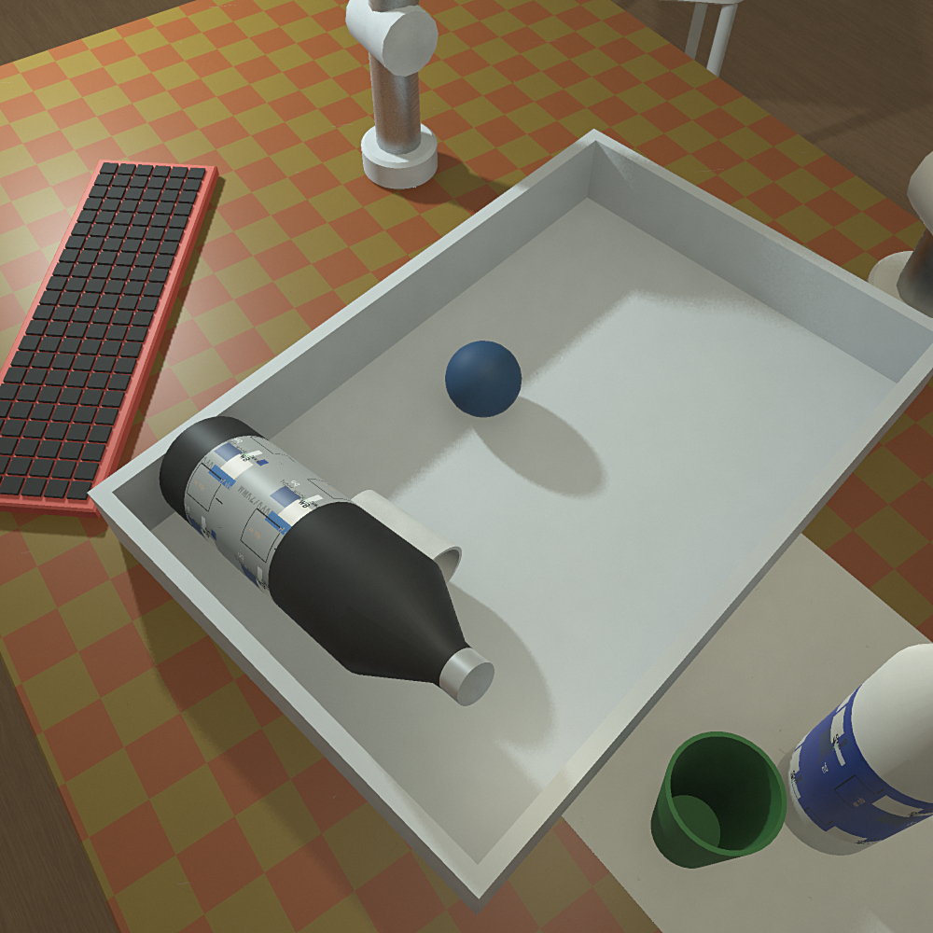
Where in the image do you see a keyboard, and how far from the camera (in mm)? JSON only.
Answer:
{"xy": [95, 333], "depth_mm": 831}

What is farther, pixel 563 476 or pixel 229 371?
pixel 229 371

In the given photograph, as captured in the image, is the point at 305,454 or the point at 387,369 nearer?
the point at 305,454

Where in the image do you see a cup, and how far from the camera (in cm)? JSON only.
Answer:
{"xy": [717, 801], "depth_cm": 60.3}

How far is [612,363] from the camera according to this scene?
83.4 cm

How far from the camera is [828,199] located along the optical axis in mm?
966

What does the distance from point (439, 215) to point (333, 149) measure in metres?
0.16

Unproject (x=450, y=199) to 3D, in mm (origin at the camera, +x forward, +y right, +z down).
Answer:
(961, -18, -287)

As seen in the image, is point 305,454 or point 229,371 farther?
point 229,371

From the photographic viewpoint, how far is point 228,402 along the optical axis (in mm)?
715

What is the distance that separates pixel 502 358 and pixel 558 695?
0.915 ft

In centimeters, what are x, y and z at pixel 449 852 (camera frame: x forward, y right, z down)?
(53.3, -1.0, 23.0)

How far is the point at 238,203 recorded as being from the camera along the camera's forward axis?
95.4 cm

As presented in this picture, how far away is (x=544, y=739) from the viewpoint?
642mm

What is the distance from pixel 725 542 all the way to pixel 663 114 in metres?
0.57

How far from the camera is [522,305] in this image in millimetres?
873

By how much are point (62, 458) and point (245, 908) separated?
39.5cm

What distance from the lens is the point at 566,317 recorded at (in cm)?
86.5

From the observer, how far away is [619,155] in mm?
889
